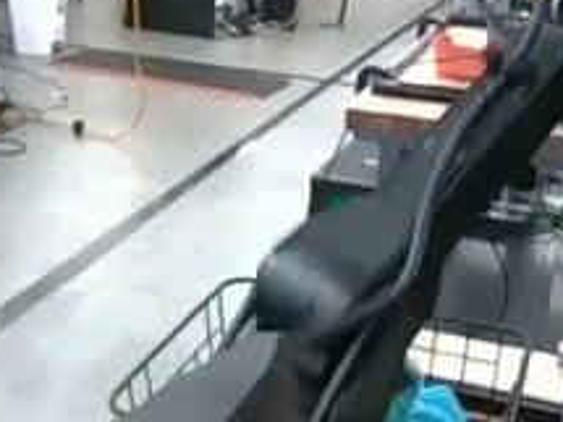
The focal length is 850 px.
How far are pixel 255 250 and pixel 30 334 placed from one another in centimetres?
85.5

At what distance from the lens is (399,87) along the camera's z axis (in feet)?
6.282

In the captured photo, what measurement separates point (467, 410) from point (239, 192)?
112.50 inches

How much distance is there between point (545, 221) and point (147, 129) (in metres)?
2.233

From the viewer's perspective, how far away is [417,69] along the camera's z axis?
206.2cm

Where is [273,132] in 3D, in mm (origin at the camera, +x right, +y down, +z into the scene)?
(-25, -395, 4332)

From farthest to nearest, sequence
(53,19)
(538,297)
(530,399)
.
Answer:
(53,19)
(538,297)
(530,399)

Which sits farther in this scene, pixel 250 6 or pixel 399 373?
pixel 250 6

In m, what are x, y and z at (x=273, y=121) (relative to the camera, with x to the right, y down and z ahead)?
(-0.027, -0.466, 4.510)

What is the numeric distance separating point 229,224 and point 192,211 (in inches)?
8.06

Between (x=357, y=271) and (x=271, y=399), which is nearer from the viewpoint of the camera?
(x=271, y=399)

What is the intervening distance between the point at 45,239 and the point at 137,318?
0.690 m

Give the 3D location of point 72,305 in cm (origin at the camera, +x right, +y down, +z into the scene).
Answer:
(-64.1, 29.5, 273.5)

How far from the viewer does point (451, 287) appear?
257.2cm

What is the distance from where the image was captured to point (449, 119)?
44.8cm

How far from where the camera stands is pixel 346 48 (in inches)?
228.11

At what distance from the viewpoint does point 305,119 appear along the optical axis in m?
4.577

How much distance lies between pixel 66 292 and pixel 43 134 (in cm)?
161.9

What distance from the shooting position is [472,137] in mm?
435

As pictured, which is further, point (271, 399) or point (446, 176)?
point (446, 176)

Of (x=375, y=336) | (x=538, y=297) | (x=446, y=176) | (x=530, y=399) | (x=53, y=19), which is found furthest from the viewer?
(x=53, y=19)

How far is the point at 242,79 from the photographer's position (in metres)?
5.185

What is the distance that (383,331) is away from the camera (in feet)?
1.250
